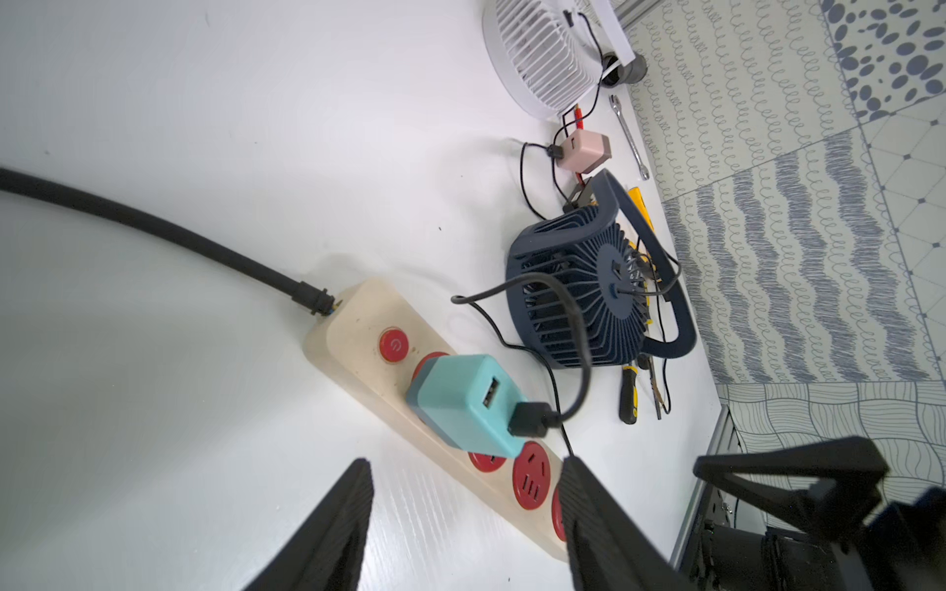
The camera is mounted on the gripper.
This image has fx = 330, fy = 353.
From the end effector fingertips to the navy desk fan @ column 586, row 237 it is 166 mm.
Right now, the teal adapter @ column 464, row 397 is 39 mm from the gripper tips.
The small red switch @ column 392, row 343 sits 84 mm from the gripper's fingertips.
